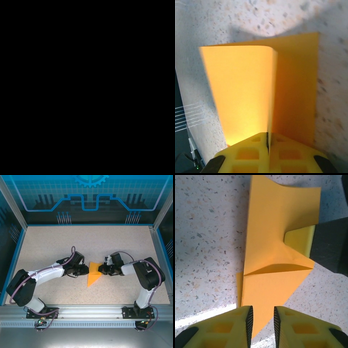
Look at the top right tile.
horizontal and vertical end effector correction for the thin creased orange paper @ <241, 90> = left: 21 millimetres, up: 22 millimetres
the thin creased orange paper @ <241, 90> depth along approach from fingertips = 29 millimetres
